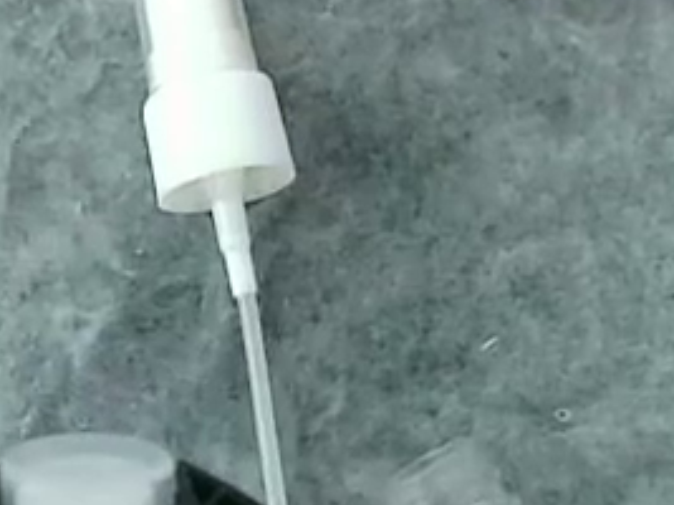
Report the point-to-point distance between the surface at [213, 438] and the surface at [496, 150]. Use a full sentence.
The surface at [213, 438] and the surface at [496, 150] are 6.5cm apart.

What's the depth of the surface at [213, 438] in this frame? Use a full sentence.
The distance from the camera to the surface at [213, 438] is 18.1cm.

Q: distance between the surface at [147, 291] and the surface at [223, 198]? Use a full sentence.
The surface at [223, 198] lies at a distance from the surface at [147, 291] of about 2.3cm.

